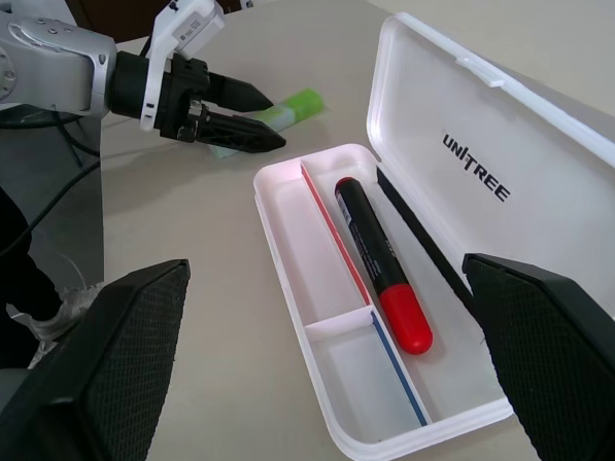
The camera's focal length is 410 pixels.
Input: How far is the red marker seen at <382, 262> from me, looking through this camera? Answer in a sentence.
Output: The red marker seen at <382, 262> sits 22.1 centimeters from the camera.
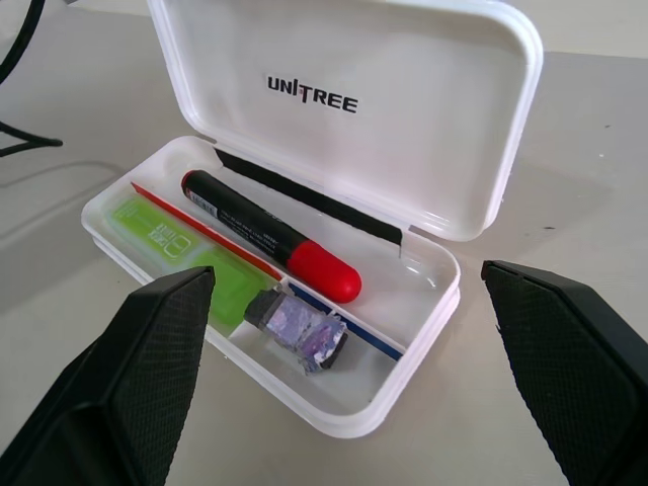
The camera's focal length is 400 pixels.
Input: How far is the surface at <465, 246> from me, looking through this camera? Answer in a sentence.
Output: The surface at <465, 246> sits 18.7 centimeters from the camera.
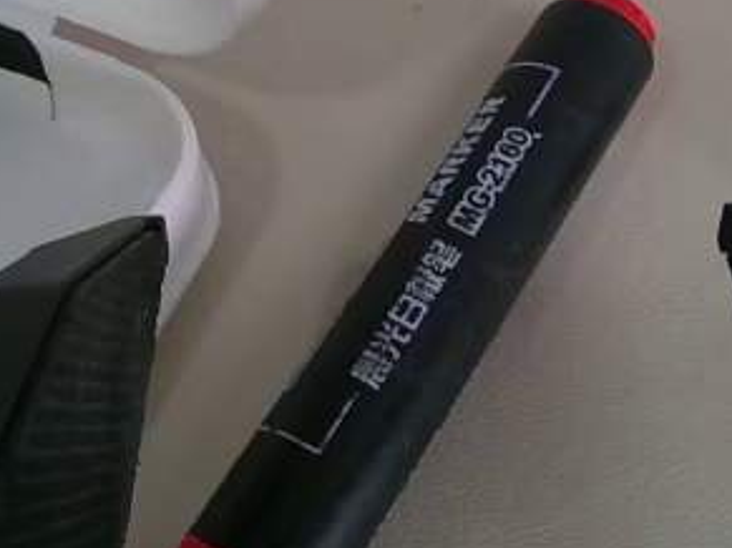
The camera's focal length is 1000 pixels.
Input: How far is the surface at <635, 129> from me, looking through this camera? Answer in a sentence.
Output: The surface at <635, 129> sits 15.5 centimeters from the camera.
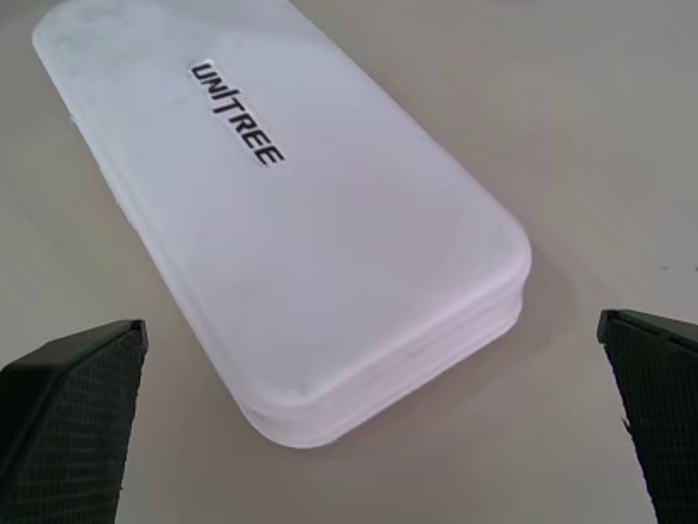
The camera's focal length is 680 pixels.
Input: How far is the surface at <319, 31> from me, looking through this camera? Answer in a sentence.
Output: The surface at <319, 31> sits 22.6 centimeters from the camera.
